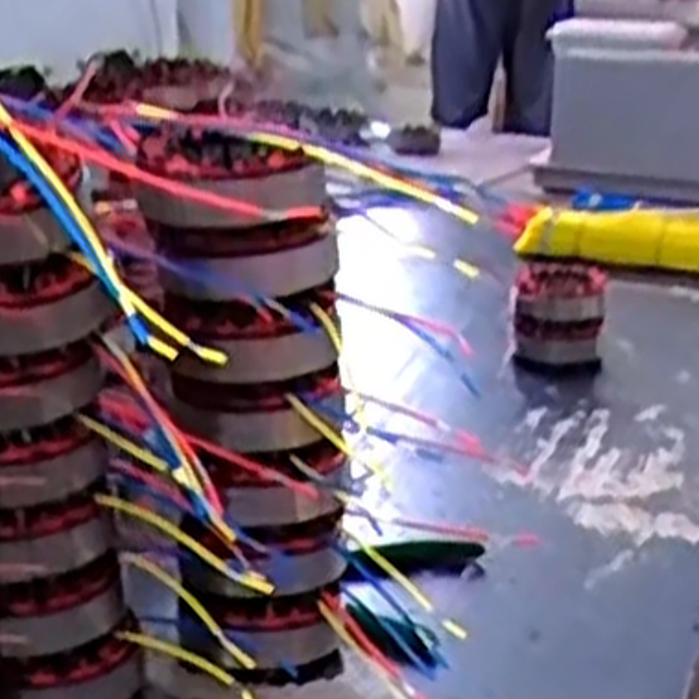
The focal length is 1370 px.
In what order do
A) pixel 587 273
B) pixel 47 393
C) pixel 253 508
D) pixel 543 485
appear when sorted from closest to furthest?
1. pixel 47 393
2. pixel 253 508
3. pixel 543 485
4. pixel 587 273

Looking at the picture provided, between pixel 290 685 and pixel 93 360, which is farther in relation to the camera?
pixel 290 685

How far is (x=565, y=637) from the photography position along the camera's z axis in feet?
2.461

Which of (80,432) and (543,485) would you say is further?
(543,485)

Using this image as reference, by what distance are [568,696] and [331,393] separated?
7.88 inches

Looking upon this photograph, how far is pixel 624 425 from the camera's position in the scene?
108.2 cm

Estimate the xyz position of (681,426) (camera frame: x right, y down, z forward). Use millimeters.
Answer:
(263, 61, 1069)

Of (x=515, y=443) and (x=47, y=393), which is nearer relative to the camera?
(x=47, y=393)

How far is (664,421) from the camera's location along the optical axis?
108.6 cm

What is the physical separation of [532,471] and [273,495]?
0.355 m

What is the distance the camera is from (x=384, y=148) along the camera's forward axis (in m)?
2.197

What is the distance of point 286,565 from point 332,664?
0.069 metres

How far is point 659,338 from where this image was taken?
129.0 centimetres

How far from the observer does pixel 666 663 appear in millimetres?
723

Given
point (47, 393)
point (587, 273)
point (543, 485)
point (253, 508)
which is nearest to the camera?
point (47, 393)

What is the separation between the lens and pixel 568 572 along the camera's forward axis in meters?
0.824

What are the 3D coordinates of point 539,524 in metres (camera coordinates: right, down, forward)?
(0.127, 0.117, 0.907)

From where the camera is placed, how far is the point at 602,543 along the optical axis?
87.3 centimetres

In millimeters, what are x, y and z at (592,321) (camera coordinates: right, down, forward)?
(213, -24, 1192)

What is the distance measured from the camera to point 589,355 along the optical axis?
1203 millimetres

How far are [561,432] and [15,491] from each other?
54.8 centimetres

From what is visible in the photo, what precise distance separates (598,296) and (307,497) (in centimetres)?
59.8

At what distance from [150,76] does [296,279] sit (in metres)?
0.730
